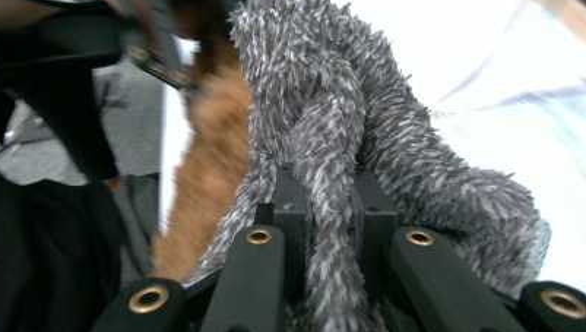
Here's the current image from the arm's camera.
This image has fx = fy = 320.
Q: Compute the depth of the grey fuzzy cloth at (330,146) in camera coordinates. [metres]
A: About 0.085 m
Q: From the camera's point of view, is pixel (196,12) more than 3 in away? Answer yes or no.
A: Yes
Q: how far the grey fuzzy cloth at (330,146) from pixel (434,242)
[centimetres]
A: About 3.4 cm
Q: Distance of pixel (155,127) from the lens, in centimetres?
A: About 123.1 cm
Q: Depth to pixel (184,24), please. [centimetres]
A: About 18.6 cm
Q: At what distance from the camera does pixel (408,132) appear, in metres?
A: About 0.094 m
